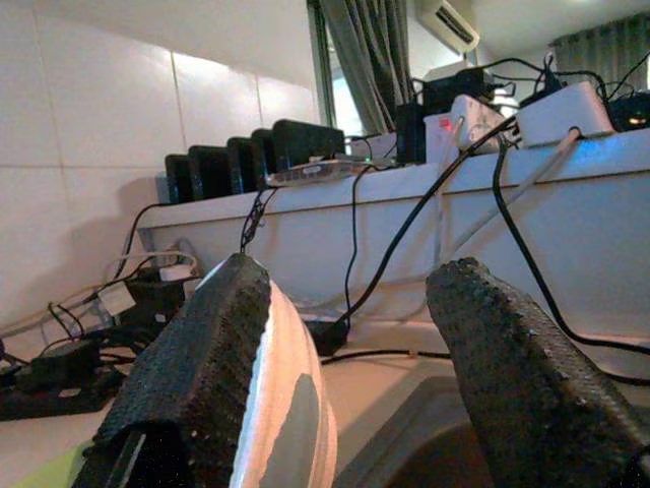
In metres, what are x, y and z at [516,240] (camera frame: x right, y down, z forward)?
(0.178, 0.000, 0.377)

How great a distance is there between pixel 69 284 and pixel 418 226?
0.639 meters

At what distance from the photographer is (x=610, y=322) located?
0.389 m

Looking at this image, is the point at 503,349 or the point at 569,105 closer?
the point at 503,349

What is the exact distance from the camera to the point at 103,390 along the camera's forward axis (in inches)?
19.29

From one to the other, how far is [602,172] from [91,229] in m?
0.805

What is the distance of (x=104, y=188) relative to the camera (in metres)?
0.795

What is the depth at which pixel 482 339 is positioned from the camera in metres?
0.079

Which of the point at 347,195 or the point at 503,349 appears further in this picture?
the point at 347,195

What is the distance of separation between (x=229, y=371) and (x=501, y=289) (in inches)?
2.12

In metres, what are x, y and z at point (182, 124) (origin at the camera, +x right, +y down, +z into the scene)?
(-0.326, -0.266, 0.934)

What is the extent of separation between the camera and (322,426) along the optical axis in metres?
0.134

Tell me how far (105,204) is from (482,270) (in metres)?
0.845

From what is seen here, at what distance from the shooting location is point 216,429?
0.061 meters

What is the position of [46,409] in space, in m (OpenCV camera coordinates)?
(-0.329, 0.199, 0.481)

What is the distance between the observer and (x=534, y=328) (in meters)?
0.068

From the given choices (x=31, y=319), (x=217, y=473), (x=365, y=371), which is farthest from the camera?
(x=31, y=319)

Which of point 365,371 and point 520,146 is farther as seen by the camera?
point 365,371

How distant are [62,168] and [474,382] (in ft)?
2.784

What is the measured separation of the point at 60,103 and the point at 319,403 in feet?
2.753

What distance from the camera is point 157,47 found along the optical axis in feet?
2.966

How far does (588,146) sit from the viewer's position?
372 mm

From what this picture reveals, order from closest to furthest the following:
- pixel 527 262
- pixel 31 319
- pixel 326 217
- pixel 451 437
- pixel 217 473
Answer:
pixel 217 473 < pixel 451 437 < pixel 527 262 < pixel 326 217 < pixel 31 319
